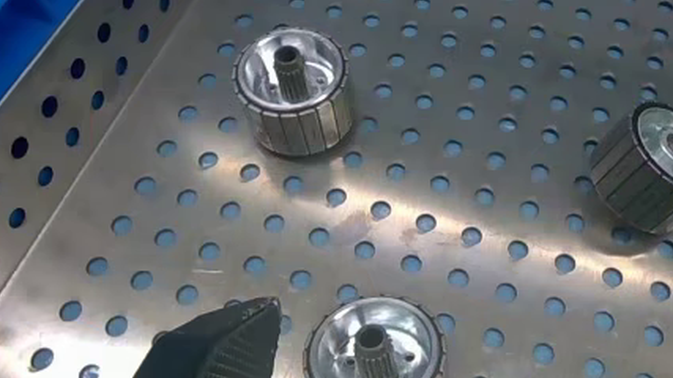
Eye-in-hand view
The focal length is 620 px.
The depth at the perforated steel tray at [509, 8] is twenty-six centimetres.
Relative to the camera, the metal roller at [292, 76] sits at a depth of twenty centimetres.
From the image, the width of the metal roller at [292, 76] is estimated at four centimetres.
